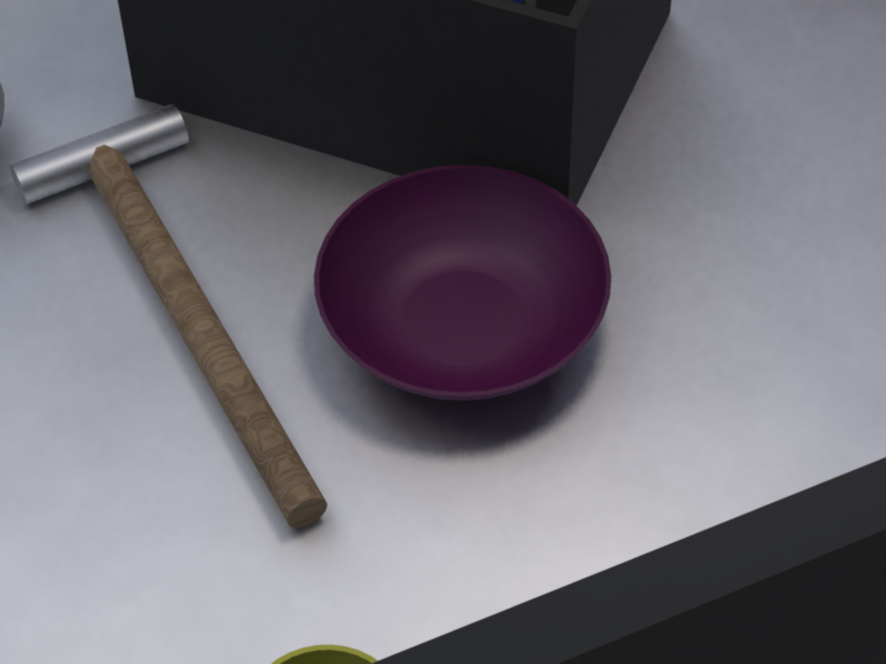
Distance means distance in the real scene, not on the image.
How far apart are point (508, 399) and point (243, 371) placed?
0.508 feet

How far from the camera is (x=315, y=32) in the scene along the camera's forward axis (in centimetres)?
133.7

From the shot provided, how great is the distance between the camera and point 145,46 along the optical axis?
4.626 feet

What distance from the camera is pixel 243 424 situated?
126.7 centimetres

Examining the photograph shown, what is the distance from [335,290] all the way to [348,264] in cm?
2.4

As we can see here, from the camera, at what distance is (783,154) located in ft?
4.648

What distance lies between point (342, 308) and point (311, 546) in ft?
0.502

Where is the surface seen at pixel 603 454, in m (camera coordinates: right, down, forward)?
(0.092, 0.070, 1.278)

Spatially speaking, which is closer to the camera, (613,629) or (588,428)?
(613,629)

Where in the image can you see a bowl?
(462, 281)

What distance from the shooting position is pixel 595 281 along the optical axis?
131.3cm

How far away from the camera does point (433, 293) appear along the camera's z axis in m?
1.347

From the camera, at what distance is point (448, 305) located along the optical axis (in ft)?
4.399

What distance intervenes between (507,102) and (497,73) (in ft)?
0.074

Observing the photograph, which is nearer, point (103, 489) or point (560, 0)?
point (103, 489)

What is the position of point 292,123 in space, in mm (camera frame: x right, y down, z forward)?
(-96, -132, 1412)

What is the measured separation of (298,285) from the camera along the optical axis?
1357 mm

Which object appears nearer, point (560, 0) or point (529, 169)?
point (529, 169)
